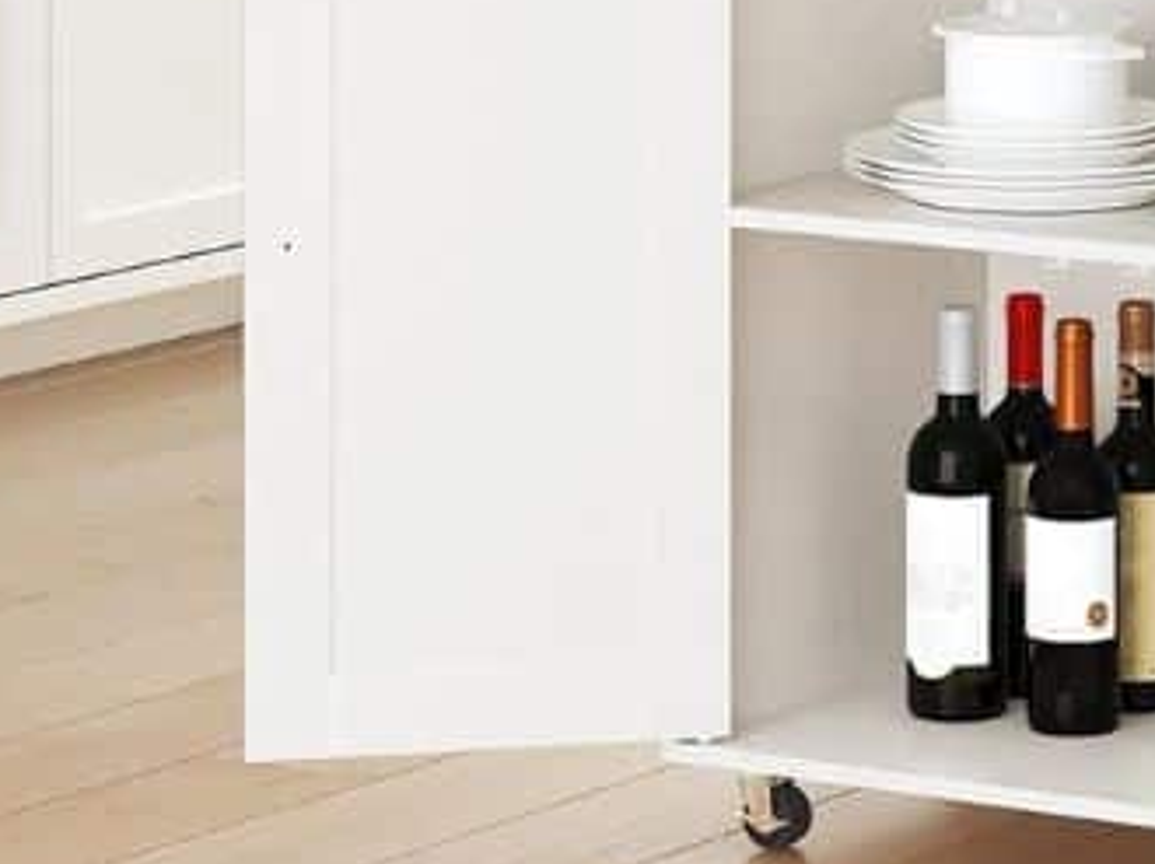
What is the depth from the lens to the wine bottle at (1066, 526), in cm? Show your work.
Edges: (1071, 317), (1071, 737)
Physical span across the line of sight ≈ 24.5 cm
Span in pixels = 737 - 317 = 420 px
Focal length ≈ 7990 px
Depth = focal length * physical span / span in pixels = 7990 * 24.5 / 420 = 466.1 cm
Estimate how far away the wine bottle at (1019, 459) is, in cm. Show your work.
Edges: (1022, 289), (1019, 696)
Physical span across the line of sight ≈ 24.2 cm
Span in pixels = sqrt((1022 - 1019)^2 + (696 - 289)^2) = 407 px
Depth = focal length * physical span / span in pixels = 7990 * 24.2 / 407 = 475.1 cm
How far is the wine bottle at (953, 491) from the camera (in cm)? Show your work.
Edges: (956, 307), (953, 725)
Physical span across the line of sight ≈ 24.5 cm
Span in pixels = sqrt((956 - 953)^2 + (725 - 307)^2) = 418 px
Depth = focal length * physical span / span in pixels = 7990 * 24.5 / 418 = 468.3 cm
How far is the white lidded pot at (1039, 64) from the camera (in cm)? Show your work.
Edges: (940, 69), (1135, 76)
Physical span across the line of sight ≈ 11.4 cm
Span in pixels = sqrt((1135 - 940)^2 + (76 - 69)^2) = 195 px
Depth = focal length * physical span / span in pixels = 7990 * 11.4 / 195 = 467.1 cm
